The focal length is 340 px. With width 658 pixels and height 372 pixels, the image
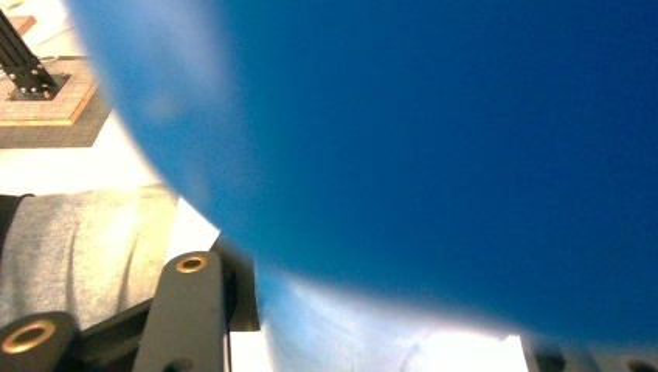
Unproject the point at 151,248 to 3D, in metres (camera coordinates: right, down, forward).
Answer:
(-0.173, 0.061, 0.329)

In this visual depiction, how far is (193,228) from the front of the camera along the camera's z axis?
0.221 m

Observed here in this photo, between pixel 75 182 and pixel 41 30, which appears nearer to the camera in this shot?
pixel 75 182

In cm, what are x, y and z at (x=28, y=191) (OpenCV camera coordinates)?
(-88.7, 1.4, 99.2)

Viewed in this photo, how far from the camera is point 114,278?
0.312m

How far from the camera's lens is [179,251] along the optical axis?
210 millimetres

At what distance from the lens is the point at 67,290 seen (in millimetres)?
295

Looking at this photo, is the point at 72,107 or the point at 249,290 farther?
the point at 72,107

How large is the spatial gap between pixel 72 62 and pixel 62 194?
1412 millimetres

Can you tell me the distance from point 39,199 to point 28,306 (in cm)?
11.6

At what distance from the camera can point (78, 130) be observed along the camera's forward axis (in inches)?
46.00

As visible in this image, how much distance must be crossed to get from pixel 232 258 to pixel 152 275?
29.3 centimetres

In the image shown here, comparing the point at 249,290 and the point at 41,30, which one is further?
the point at 41,30

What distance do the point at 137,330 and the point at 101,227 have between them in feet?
1.025

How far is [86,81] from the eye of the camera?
4.338 ft

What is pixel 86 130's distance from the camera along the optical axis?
1170 millimetres

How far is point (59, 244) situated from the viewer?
308 millimetres

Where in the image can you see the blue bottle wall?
[433, 155]
